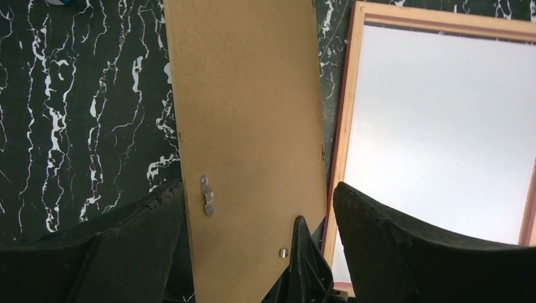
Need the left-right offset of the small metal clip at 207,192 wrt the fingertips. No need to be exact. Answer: 3 cm to the left.
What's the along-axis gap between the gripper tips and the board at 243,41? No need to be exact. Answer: 10 cm.
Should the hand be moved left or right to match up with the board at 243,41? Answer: Left.
